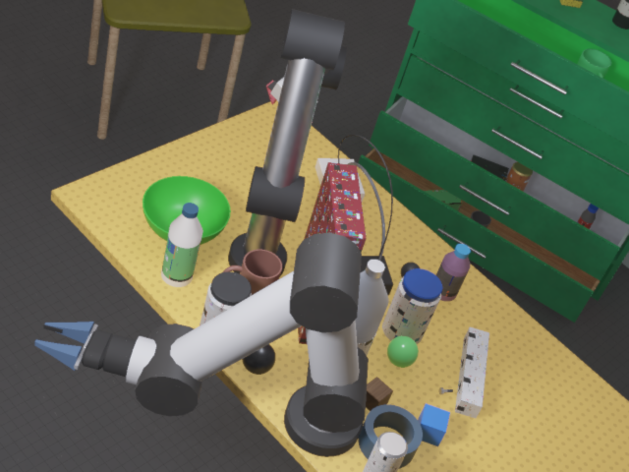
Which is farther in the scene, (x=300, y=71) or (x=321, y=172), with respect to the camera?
(x=321, y=172)

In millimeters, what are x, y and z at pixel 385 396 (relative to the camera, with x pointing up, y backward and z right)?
(-296, -2044, 131)

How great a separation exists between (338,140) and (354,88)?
31.1 cm

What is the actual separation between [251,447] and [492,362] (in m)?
0.86

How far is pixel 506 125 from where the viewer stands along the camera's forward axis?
3350 mm

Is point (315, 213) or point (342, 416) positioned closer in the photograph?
point (342, 416)

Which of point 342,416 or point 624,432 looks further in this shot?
point 624,432

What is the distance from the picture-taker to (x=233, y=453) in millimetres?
2821

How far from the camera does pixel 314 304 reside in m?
1.71

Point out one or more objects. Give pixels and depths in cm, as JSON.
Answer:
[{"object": "block", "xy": [433, 424], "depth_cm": 201.5}, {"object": "bottle", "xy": [453, 271], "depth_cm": 224.9}]

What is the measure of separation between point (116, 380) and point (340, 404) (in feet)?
3.84

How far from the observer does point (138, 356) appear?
186.7cm

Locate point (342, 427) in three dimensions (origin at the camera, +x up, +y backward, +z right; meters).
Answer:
(-0.331, -1.920, 0.049)

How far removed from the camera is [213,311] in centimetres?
202.5

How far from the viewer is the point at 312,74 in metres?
2.00

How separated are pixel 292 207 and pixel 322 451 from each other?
0.46 meters

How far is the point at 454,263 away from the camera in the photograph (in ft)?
7.37

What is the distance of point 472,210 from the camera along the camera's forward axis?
3648mm
